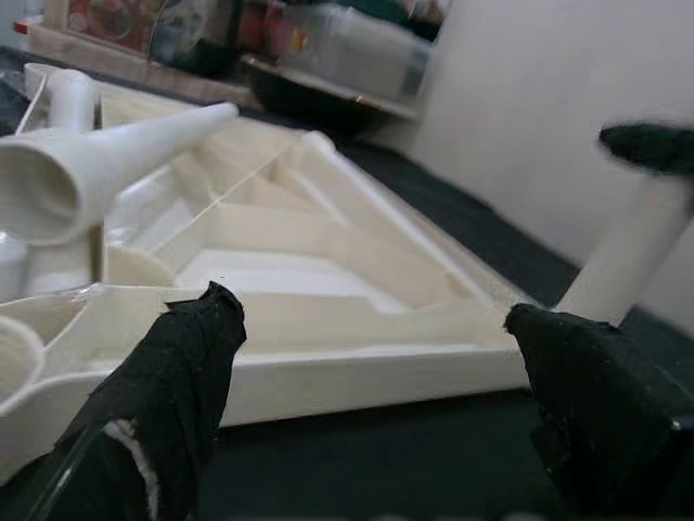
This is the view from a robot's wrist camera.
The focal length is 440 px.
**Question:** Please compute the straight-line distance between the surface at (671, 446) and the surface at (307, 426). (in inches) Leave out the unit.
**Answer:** 5.9

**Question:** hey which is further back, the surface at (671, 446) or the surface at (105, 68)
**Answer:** surface at (105, 68)

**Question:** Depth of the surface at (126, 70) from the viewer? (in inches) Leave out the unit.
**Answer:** 39.3

